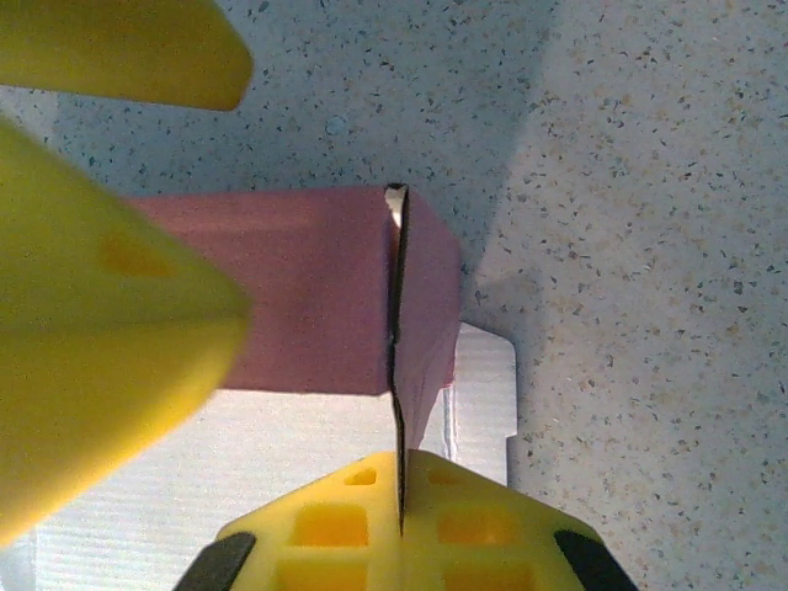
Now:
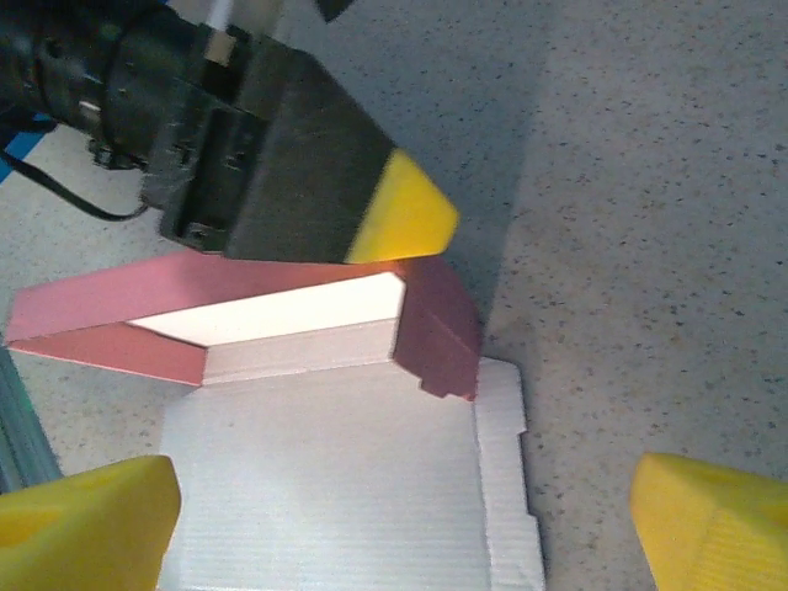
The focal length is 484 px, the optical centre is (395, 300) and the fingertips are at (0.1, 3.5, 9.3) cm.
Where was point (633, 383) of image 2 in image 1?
[665, 383]
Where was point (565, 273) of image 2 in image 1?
[596, 211]
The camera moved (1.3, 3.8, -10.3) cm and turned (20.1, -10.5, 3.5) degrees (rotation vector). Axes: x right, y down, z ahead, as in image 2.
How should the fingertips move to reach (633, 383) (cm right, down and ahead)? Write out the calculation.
Same point in image 1: (665, 383)
Lens distortion: small
Corrected for the turn = (665, 383) rotated by (-20.1, 10.5, -3.5) degrees = (861, 580)
Shift in x = 861 − 633 = 228 px
Pixels from centre = 861 − 395 = 466 px
Depth = (focal length × move right − pixels from centre × move ahead) / shift = (484 × 1.3 − 466 × (-10.3)) / 228 = (629.2 − (-4799.8)) / 228 = 5429 / 228 = 23.8 cm
Right of the camera = (x − centre x) × depth / focal length = (633 − 395) × 23.8 / 484 = 11.7 cm
Down from the camera = (y − centre y) × depth / focal length = (383 − 300) × 23.8 / 484 = 4.1 cm
From the fingertips = (right, down, depth) − fingertips = (11.7, 4.1, 23.8) − (0.1, 3.5, 9.3) = (11.6, 0.6, 14.5) cm
Between the fingers? no
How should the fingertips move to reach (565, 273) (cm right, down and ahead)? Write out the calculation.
Same point in image 1: (596, 211)
Lens distortion: small
Corrected for the turn = (596, 211) rotated by (-20.1, 10.5, -3.5) degrees = (707, 366)
Shift in x = 707 − 565 = 142 px
Pixels from centre = 707 − 395 = 312 px
Depth = (focal length × move right − pixels from centre × move ahead) / shift = (484 × 1.3 − 312 × (-10.3)) / 142 = (629.2 − (-3213.6)) / 142 = 3842.8 / 142 = 27.1 cm
Right of the camera = (x − centre x) × depth / focal length = (565 − 395) × 27.1 / 484 = 9.5 cm
Down from the camera = (y − centre y) × depth / focal length = (273 − 300) × 27.1 / 484 = -1.5 cm
From the fingertips = (right, down, depth) − fingertips = (9.5, -1.5, 27.1) − (0.1, 3.5, 9.3) = (9.4, -5.0, 17.8) cm
Between the fingers? no
